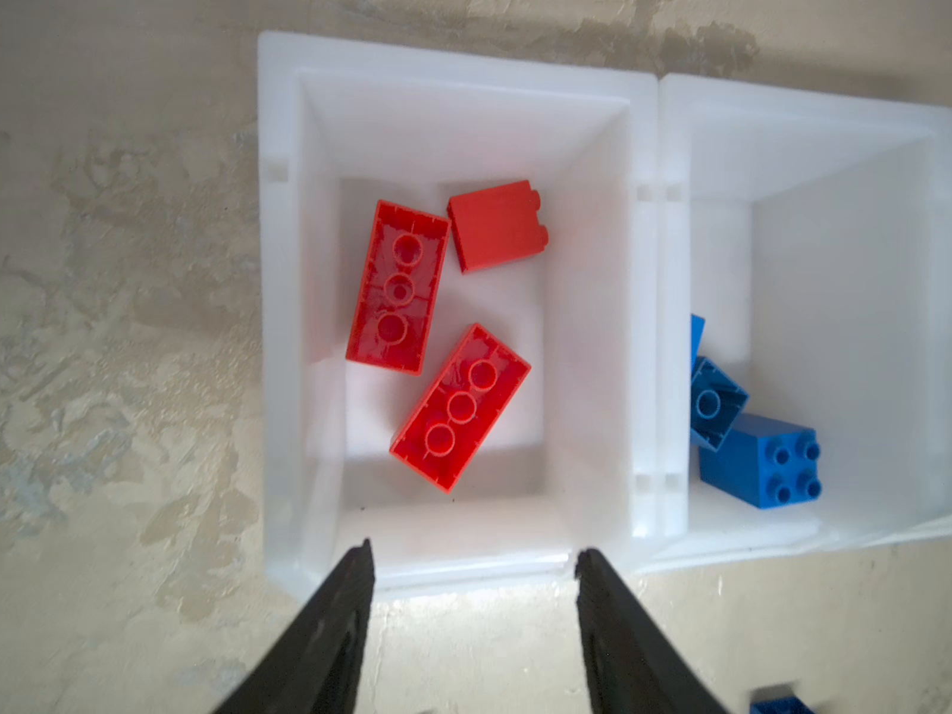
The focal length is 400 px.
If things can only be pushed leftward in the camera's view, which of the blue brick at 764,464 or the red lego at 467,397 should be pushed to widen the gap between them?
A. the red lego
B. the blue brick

A.

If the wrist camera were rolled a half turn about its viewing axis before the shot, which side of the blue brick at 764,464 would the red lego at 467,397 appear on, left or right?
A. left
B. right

B.

